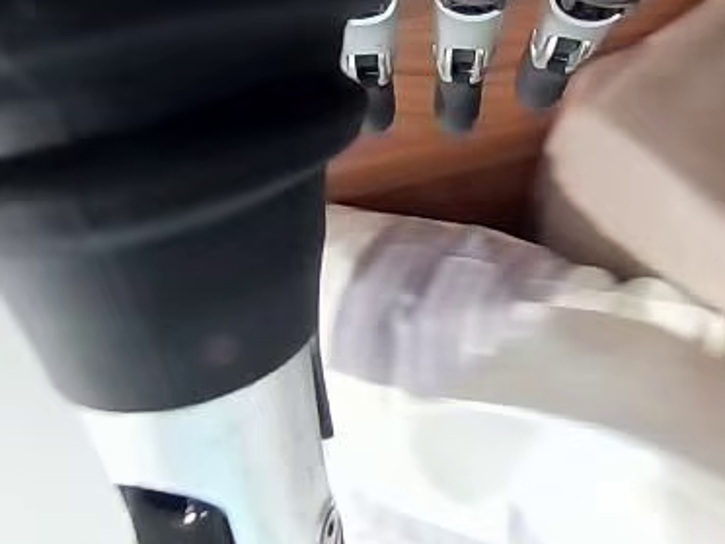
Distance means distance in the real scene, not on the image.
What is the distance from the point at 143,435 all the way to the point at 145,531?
1.9 centimetres

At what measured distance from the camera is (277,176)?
6.1 cm

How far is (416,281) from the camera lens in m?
0.406

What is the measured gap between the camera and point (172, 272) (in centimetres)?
6.4

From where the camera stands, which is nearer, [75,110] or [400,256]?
[75,110]

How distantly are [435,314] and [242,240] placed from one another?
335 mm

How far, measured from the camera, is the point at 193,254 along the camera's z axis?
0.063 meters

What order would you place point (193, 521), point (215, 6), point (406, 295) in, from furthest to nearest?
point (406, 295) → point (193, 521) → point (215, 6)

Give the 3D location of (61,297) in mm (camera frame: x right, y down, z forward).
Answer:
(-33, 3, 67)

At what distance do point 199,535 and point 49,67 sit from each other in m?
0.067

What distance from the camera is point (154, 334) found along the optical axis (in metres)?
0.070

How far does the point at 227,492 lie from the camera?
8.6 centimetres

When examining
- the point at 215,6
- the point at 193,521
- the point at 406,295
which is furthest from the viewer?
the point at 406,295

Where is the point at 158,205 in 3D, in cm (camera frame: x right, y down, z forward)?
(-1.9, -0.6, 5.7)

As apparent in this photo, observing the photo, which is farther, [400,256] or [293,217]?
[400,256]

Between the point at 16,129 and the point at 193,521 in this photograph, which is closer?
the point at 16,129

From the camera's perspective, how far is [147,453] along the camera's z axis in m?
0.080

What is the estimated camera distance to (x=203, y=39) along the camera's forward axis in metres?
0.050

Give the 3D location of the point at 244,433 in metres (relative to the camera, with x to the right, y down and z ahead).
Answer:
(-0.016, 0.022, 0.082)

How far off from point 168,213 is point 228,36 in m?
0.018

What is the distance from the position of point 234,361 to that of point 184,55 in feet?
0.127

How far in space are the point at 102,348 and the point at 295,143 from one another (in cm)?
3.4

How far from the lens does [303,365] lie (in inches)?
3.34
